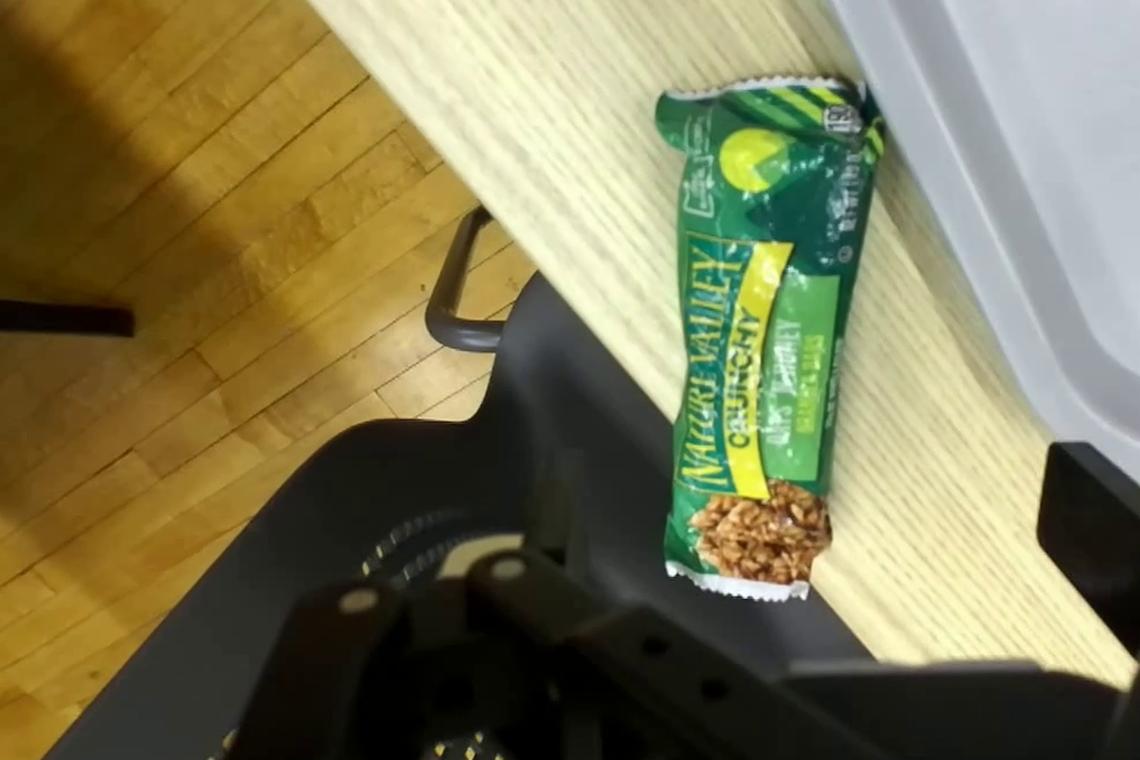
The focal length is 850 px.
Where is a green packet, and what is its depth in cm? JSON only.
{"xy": [779, 138], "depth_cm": 17.8}
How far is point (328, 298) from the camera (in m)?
1.058
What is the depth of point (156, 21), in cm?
93.8
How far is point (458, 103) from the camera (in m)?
0.203
